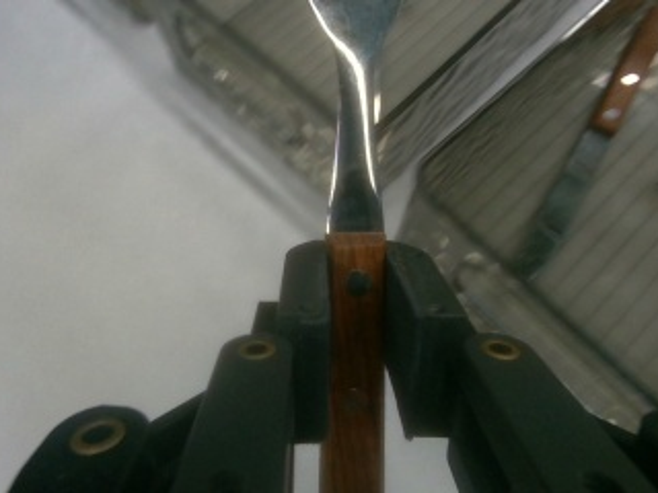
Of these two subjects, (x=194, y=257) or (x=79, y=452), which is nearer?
(x=79, y=452)

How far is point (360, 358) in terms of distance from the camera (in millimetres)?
87

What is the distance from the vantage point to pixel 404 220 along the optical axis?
194 mm

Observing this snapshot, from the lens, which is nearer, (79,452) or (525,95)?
(79,452)

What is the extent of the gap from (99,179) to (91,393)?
4.45 inches

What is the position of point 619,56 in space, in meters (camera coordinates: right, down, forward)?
(0.172, -0.113, 0.269)

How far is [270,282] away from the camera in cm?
22.3

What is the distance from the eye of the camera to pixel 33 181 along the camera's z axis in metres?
0.241

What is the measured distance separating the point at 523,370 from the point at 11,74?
32.3 centimetres

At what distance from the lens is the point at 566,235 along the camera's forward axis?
0.758ft

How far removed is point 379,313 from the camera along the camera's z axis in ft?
0.287

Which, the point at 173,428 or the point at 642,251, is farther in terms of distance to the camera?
the point at 642,251

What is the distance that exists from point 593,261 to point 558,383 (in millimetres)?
193

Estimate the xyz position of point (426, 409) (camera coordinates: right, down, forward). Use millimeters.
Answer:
(16, 26, 73)

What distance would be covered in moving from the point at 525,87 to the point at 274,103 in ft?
0.503

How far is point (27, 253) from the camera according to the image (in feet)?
0.745

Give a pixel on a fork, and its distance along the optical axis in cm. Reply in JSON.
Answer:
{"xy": [356, 339], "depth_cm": 8.7}

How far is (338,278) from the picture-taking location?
0.284ft
